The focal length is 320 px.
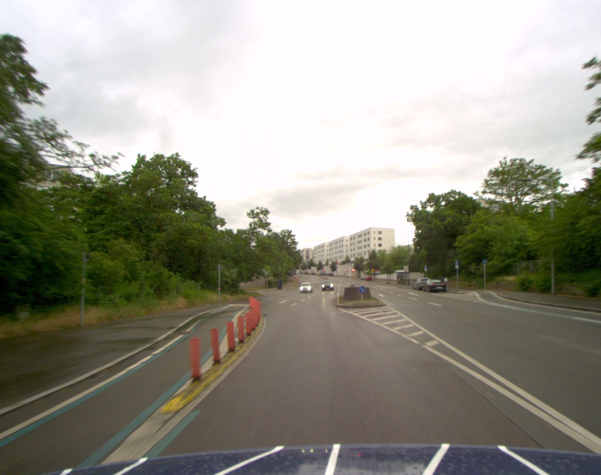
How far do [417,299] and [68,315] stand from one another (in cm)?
2033

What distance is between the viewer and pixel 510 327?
30.8 feet

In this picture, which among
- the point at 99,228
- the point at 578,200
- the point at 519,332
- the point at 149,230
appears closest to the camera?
the point at 519,332

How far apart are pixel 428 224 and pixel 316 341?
45.3 m

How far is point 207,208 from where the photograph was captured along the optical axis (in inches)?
1397

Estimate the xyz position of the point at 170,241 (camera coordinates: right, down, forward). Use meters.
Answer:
(-11.73, 0.63, 31.62)

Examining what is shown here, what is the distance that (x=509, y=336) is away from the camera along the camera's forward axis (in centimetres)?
803

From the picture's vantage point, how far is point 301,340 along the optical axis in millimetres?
8927

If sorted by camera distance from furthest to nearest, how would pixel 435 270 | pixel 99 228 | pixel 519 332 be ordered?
pixel 435 270
pixel 99 228
pixel 519 332

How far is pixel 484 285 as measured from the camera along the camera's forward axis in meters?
33.2

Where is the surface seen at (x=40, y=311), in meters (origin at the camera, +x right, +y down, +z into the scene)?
(-9.32, 2.79, 12.64)

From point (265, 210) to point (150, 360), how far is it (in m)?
33.1

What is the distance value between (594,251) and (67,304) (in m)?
28.3

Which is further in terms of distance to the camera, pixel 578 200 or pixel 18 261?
pixel 578 200

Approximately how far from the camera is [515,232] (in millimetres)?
29873

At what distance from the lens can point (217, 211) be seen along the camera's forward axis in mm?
38185

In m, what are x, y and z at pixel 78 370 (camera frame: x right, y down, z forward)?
(-4.30, 2.64, 6.57)

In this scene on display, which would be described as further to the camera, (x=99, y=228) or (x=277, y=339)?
(x=99, y=228)

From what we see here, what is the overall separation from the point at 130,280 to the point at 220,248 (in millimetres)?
14018

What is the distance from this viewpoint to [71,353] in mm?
8199

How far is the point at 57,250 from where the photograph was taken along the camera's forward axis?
36.4 feet

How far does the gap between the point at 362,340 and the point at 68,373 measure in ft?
21.4

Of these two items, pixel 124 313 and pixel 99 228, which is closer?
pixel 124 313
